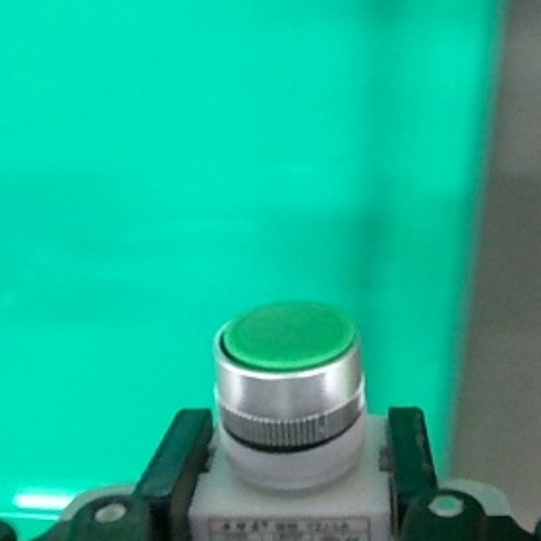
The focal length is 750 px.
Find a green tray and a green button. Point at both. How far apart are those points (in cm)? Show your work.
Green tray: at (113, 58), depth ≈ 24.3 cm
Green button: at (284, 337), depth ≈ 14.0 cm
Difference in the image plane ≈ 9.7 cm
Depth difference = 24.3 − 14.0 = 10.3 cm
Total distance = √(difference in the image plane² + depth difference²) = √(9.7² + 10.3²) = 14.1 cm
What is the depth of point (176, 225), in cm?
27.2
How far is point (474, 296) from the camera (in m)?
0.284
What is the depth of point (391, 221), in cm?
25.8
